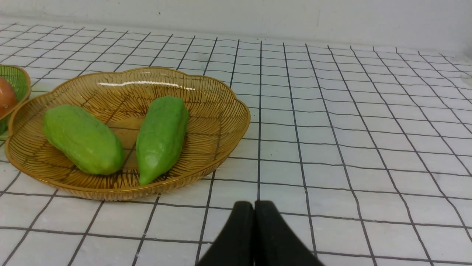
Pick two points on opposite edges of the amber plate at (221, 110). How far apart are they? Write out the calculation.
True span: about 24.5 cm
Edges: (5, 149), (250, 120)
Span in pixels = sqrt((250 - 5)^2 + (149 - 120)^2) = 247 px
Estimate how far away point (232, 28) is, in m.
0.754
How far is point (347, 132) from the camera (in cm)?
45.2
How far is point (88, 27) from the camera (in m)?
0.721
